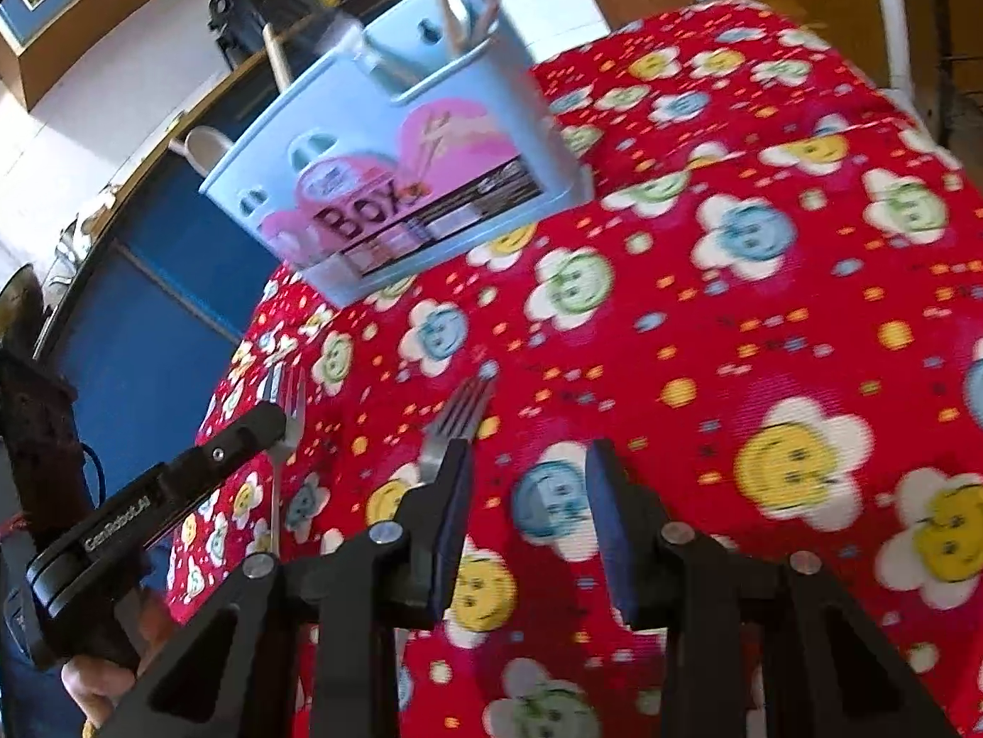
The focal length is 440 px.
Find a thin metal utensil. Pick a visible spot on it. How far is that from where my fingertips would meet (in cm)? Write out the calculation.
Where the fingertips would meet: at (529, 461), depth ≈ 12.9 cm
Thin metal utensil: at (459, 420), depth ≈ 17.4 cm
Forward = object depth − fingertip depth = 17.4 − 12.9 = 4.5 cm
Right of the fingertips ≈ -2.8 cm
Down from the fingertips ≈ -0.5 cm
Straight-line distance = √(forward² + right² + down²) = √(4.5² + (-2.8)² + (-0.5)²) = 5.3 cm
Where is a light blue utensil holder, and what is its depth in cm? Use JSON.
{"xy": [333, 112], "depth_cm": 16.0}
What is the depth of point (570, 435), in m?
0.146
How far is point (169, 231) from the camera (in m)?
0.486
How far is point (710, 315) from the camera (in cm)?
14.0
